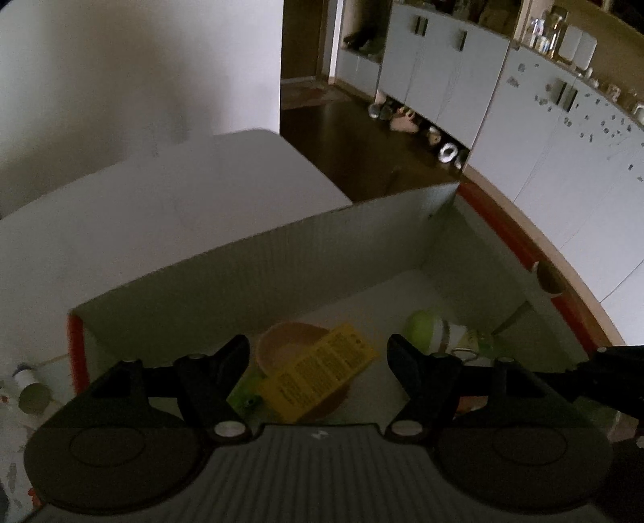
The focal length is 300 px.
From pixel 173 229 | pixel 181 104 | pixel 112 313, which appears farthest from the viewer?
pixel 181 104

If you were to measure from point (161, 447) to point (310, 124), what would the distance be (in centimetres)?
220.4

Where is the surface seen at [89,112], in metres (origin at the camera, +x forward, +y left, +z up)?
(0.689, 0.774, 0.523)

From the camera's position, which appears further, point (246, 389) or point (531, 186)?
point (531, 186)

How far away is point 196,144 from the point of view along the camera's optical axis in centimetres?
40.3

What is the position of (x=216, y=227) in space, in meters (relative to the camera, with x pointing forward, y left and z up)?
(0.307, 0.109, 0.043)

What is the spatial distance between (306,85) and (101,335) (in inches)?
112.94

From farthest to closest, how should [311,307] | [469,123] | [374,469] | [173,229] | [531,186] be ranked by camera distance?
[469,123] > [531,186] > [173,229] > [311,307] > [374,469]

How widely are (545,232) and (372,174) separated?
1089 millimetres

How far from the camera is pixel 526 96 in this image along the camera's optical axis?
1.116m

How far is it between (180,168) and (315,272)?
279 millimetres

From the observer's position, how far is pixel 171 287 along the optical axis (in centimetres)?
15.1

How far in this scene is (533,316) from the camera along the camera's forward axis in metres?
0.174

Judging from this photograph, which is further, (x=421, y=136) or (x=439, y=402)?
(x=421, y=136)

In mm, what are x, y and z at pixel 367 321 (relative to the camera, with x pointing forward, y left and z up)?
(251, -41, -46)

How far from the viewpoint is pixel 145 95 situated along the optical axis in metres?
0.774

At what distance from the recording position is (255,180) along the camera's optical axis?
36.0 cm

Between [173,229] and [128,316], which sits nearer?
[128,316]

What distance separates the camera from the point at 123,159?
0.901m

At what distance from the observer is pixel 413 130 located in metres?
1.972

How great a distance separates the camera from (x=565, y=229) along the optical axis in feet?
4.044

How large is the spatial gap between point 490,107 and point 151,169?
176.0 centimetres

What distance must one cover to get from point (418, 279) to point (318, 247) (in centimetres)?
13.4
